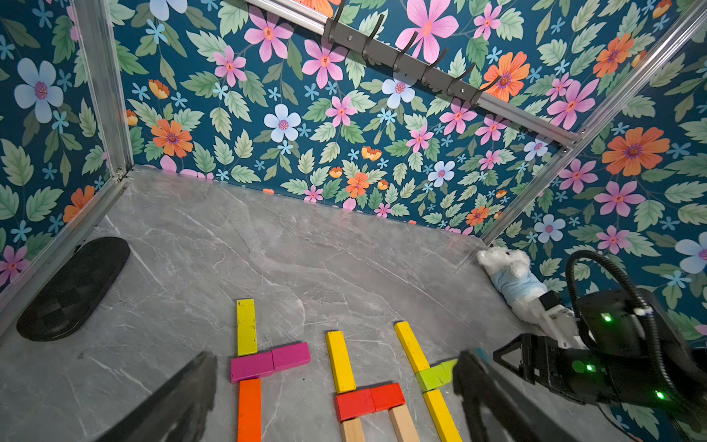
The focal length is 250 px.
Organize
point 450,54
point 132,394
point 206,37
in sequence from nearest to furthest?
point 132,394 < point 206,37 < point 450,54

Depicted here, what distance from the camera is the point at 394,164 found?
0.72 m

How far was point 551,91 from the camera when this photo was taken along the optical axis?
64.4 cm

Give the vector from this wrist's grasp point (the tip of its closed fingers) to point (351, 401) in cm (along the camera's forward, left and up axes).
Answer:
(28.3, -1.5, -20.7)

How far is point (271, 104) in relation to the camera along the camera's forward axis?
0.57 meters

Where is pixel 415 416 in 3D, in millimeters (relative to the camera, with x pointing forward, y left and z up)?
(410, -123, -301)

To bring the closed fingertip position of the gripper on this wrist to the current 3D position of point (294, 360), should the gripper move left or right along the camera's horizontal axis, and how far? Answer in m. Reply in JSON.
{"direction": "left", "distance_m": 0.074}

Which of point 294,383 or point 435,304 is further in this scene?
point 435,304

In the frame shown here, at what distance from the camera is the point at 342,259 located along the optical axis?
1.999 feet

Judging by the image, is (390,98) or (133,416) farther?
(390,98)

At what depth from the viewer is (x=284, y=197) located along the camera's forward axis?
27.72 inches

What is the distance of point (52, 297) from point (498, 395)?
48.8 cm

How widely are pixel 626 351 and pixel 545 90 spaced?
2.029 ft

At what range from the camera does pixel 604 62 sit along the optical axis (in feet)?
2.01

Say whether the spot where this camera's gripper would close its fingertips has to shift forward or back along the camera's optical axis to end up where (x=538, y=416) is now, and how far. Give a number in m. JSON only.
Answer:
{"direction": "back", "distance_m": 0.030}

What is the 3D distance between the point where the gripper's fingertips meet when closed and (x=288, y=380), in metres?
0.35

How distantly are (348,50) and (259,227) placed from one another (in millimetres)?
416

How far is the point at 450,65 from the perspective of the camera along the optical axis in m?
0.57

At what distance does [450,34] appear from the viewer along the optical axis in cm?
53.2

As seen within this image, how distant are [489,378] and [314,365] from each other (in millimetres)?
382

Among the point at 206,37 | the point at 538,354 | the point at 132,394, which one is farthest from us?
the point at 206,37

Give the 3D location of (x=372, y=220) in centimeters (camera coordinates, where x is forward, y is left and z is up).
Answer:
(77.9, -9.7, 0.5)

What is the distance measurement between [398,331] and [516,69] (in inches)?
25.27

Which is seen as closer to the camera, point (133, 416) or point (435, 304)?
point (133, 416)

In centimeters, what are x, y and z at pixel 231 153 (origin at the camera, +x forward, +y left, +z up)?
(62.8, 27.9, 16.3)

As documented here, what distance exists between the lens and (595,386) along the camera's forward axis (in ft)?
0.99

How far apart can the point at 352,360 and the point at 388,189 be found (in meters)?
0.48
